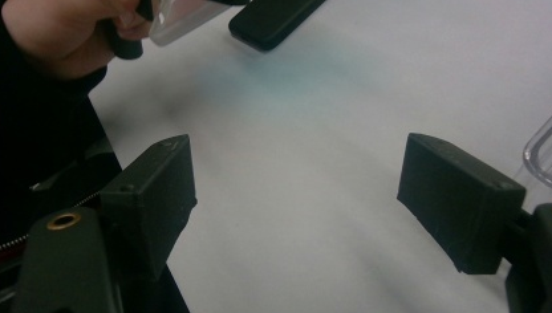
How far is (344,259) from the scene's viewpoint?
0.537 ft

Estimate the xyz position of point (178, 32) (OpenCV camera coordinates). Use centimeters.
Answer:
(-6.7, -8.5, 19.7)

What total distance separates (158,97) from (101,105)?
0.096 m

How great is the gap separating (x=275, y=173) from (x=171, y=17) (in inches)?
4.96

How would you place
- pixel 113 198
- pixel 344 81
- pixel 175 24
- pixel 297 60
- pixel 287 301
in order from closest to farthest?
1. pixel 113 198
2. pixel 287 301
3. pixel 175 24
4. pixel 344 81
5. pixel 297 60

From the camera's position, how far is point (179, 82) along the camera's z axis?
31.5 centimetres

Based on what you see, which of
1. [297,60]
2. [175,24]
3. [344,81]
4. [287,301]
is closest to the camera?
[287,301]

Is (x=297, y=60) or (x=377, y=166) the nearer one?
(x=377, y=166)

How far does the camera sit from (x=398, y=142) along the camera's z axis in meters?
0.185

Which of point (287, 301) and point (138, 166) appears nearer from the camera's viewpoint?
point (138, 166)

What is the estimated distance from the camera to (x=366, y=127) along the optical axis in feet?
0.655

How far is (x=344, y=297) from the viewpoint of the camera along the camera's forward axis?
0.154m

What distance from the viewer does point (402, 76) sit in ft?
0.686

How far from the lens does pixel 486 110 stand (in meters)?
0.173

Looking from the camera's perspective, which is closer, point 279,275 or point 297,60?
point 279,275

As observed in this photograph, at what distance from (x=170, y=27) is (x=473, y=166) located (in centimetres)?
19.2

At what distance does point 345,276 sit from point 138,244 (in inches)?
4.85

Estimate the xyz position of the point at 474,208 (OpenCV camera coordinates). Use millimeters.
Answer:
(47, 12, 68)

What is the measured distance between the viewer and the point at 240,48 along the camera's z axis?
11.91 inches

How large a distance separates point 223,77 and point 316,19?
0.107m

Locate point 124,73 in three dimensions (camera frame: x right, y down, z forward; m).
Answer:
(-0.198, -0.108, 0.375)

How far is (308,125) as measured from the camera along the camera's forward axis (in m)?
0.220

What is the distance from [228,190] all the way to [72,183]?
179 mm
